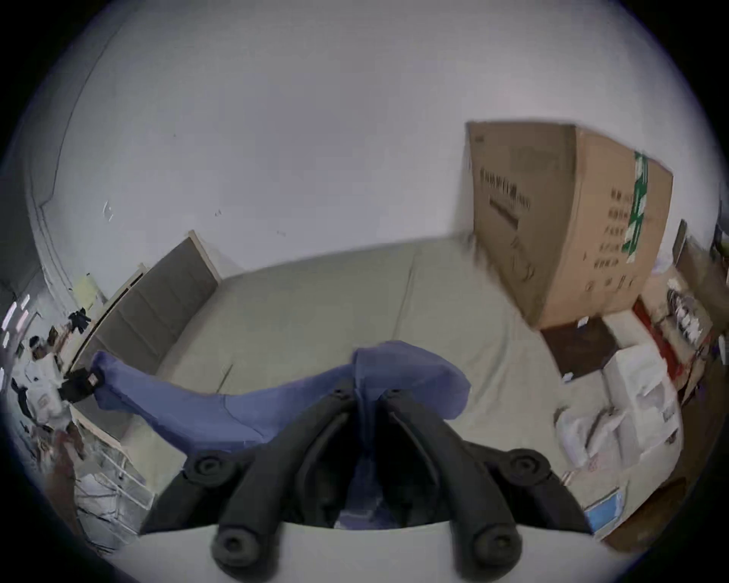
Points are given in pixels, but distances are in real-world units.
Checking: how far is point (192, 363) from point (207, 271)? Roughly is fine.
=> 26 inches or so.
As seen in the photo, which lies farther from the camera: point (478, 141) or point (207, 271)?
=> Point (207, 271) is further away.
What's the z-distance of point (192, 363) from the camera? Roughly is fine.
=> Roughly 26 inches.
